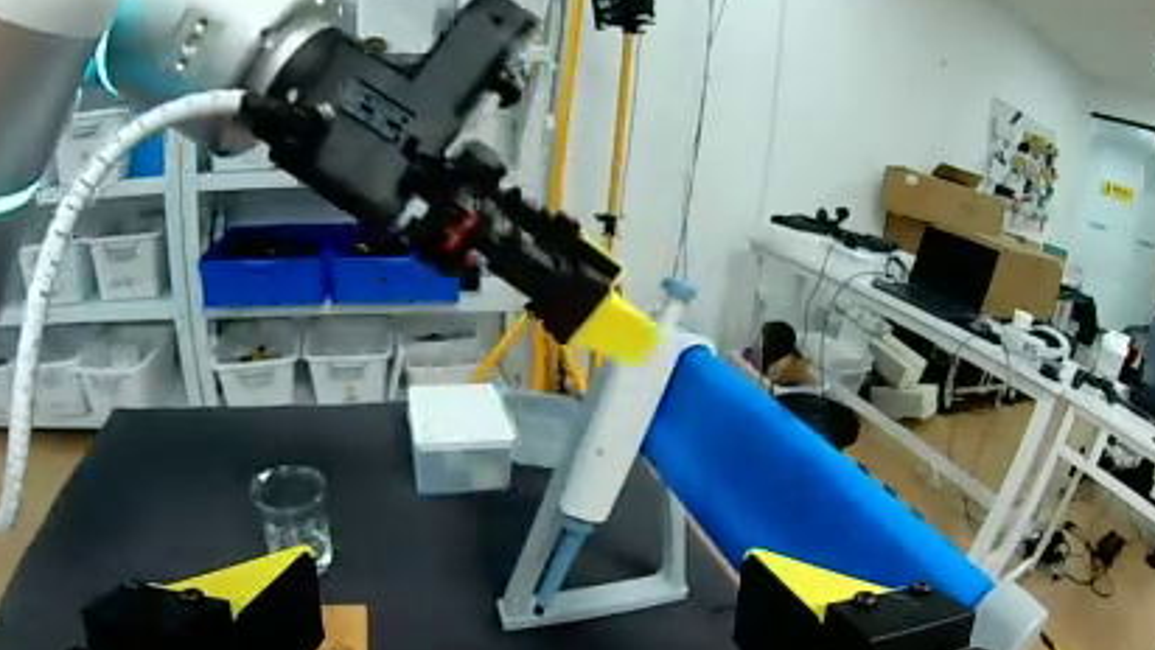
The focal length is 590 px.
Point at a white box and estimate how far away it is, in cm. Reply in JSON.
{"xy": [461, 435], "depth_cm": 60.0}
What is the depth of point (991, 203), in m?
2.716
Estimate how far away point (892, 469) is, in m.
2.093
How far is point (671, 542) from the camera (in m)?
0.456
